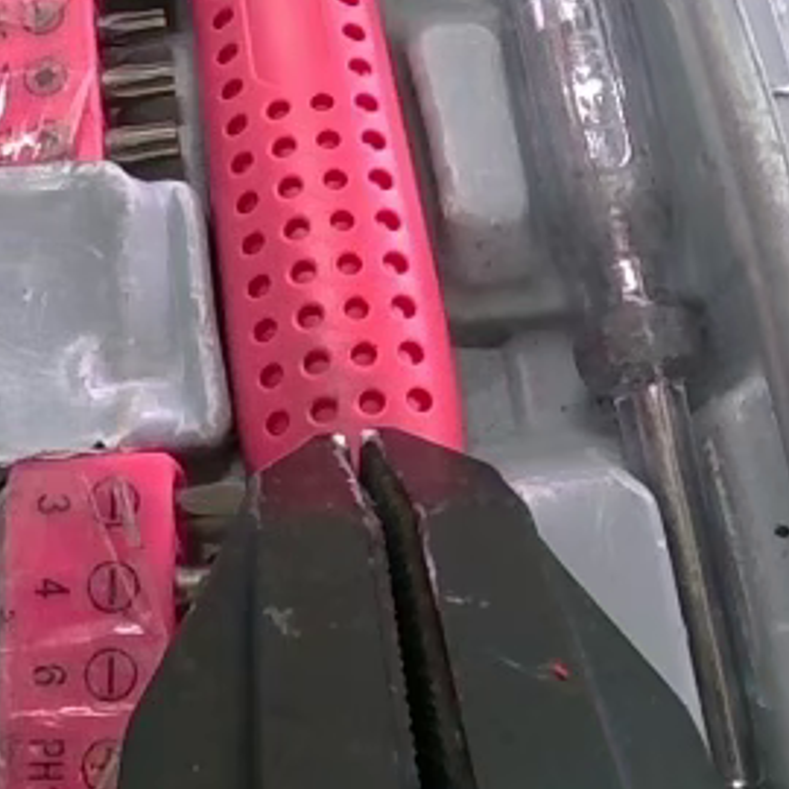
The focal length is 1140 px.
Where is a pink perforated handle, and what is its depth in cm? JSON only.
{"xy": [317, 188], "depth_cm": 10.9}
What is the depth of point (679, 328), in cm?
10.2
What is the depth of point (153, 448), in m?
0.104
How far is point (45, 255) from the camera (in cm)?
10.6
